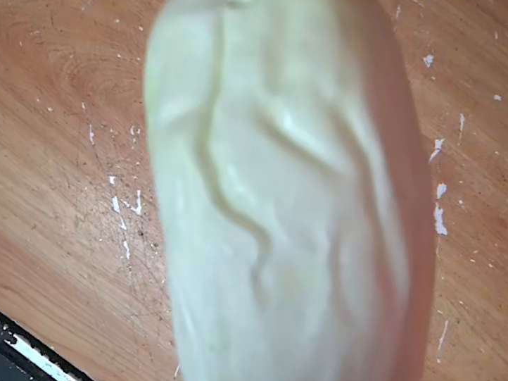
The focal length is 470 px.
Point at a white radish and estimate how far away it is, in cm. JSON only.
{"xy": [287, 208], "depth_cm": 6.6}
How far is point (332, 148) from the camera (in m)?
0.065
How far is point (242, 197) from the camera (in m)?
0.066
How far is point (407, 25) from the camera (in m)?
0.306
